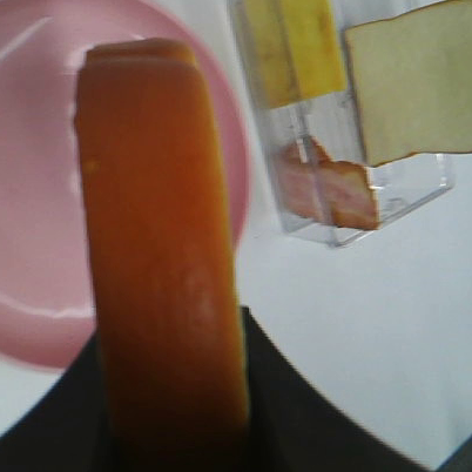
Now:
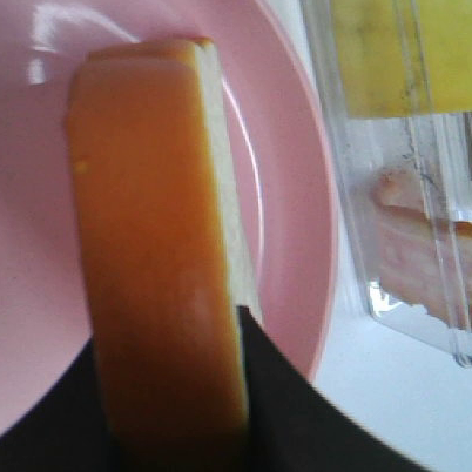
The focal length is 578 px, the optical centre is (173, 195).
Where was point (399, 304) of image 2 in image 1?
[301, 220]
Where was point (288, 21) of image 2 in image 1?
[228, 53]
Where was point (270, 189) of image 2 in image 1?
hidden
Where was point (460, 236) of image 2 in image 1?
[321, 168]
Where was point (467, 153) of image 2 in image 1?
[355, 137]
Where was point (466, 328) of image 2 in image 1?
[331, 223]
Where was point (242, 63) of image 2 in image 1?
hidden
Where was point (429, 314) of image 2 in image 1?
[315, 221]
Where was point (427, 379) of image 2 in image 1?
[333, 283]
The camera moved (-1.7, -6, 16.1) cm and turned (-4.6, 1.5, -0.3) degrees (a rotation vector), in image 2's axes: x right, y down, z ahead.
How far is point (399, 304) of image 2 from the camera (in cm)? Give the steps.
In image 1: (301, 220)
Lens distortion: small
Without the rotation = (301, 220) rotated by (4.6, -1.5, 0.3) degrees = (285, 174)
Disparity in y = 174 - 304 = -130 px
Pixels from centre = 174 - 195 = -21 px
Depth = (focal length * move down - pixels from centre * move ahead) / disparity = (578 * (-6) - (-21) * 16.1) / (-130) = (-3468 - (-338.1)) / (-130) = -3129.9 / (-130) = 24.1 cm
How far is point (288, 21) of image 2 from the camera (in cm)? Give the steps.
In image 1: (228, 53)
Lens distortion: small
Without the rotation = (228, 53) rotated by (4.6, -1.5, 0.3) degrees = (215, 3)
Disparity in x = 215 - 288 = -73 px
Pixels from centre = 215 - 173 = 42 px
Depth = (focal length * move right - pixels from centre * move ahead) / disparity = (578 * (-1.7) - 42 * 16.1) / (-73) = (-982.6 - 676.2) / (-73) = -1658.8 / (-73) = 22.7 cm
